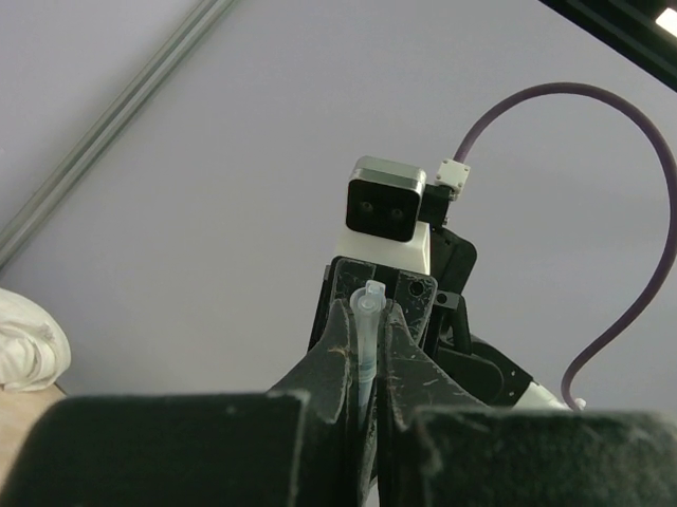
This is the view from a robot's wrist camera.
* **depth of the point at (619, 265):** 670mm
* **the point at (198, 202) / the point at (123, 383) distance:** 317mm
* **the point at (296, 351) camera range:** 725mm
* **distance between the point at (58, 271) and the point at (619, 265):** 905mm
